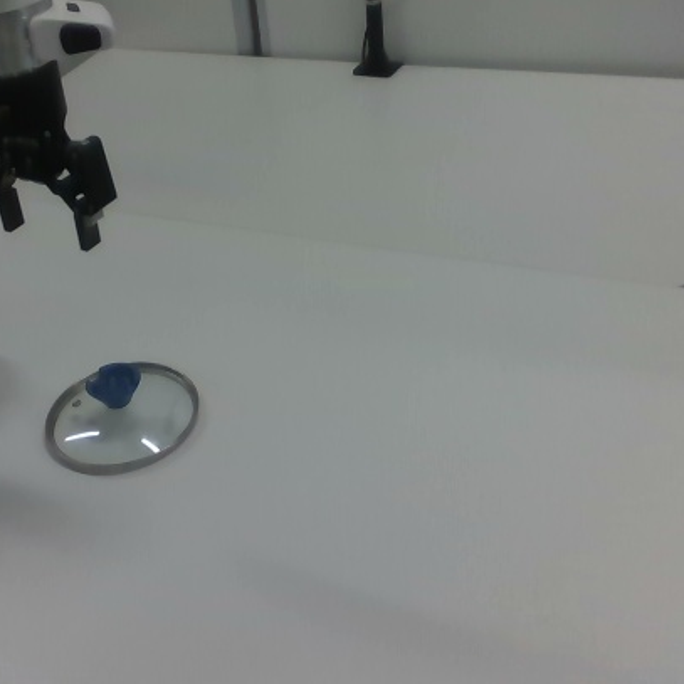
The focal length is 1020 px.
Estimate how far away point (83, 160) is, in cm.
83.2
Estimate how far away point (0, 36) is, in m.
0.781
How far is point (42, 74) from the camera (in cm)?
82.1
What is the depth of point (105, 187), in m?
0.862
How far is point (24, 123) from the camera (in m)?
0.826
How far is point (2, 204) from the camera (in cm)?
92.3
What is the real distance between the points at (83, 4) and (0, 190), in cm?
18.8
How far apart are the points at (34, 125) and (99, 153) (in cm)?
5.8
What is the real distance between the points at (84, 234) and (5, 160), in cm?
9.2
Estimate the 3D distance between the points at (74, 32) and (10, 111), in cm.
8.2
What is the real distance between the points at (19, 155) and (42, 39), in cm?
11.7
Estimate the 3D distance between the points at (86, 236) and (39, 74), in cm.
14.5
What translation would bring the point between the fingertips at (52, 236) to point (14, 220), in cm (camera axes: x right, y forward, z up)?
-3.9, 1.7, 1.5
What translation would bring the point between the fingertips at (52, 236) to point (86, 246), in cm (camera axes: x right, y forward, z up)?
3.5, -3.4, -1.0
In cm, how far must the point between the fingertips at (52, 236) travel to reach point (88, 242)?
5.1
